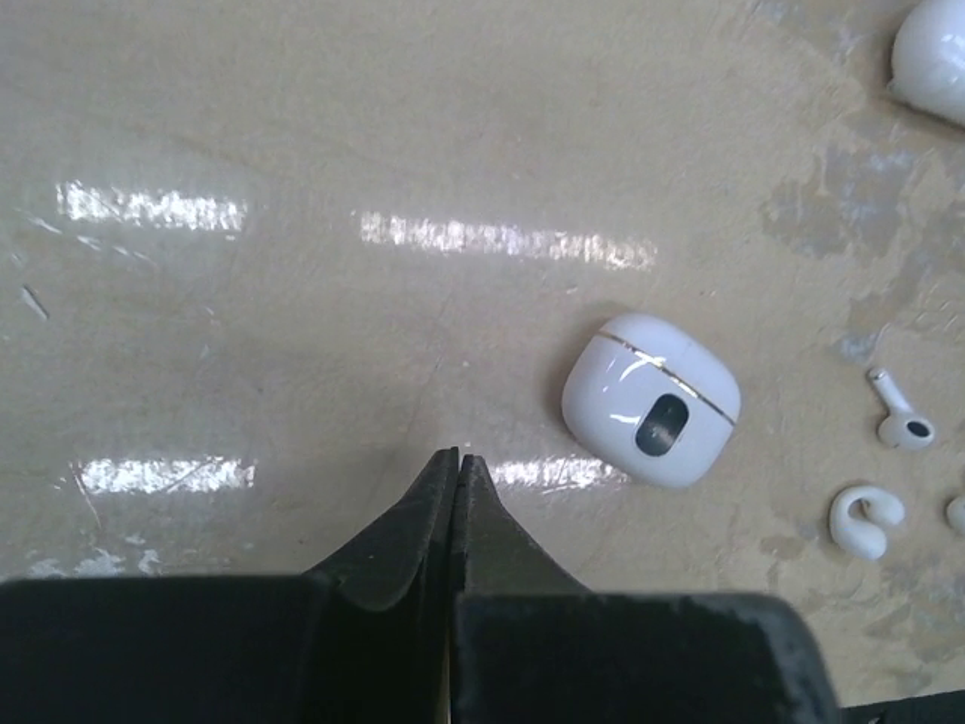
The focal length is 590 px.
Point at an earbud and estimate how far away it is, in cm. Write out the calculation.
Position in the image: (863, 539)
Edge pixels: (847, 551), (878, 489)
Size in the image = sqrt((878 - 847)^2 + (551 - 489)^2) = 69 px
Actual size ≈ 2.6 cm
Depth = focal length * actual size / size in the image = 590 * 2.6 / 69 = 22.2 cm
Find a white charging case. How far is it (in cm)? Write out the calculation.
Position in the image: (652, 403)
Edge pixels: (579, 357), (724, 444)
Size in the image = sqrt((724 - 579)^2 + (444 - 357)^2) = 169 px
Actual size ≈ 5.2 cm
Depth = focal length * actual size / size in the image = 590 * 5.2 / 169 = 18.2 cm
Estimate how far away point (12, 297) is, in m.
0.146
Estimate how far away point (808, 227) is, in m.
0.205
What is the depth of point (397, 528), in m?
0.093
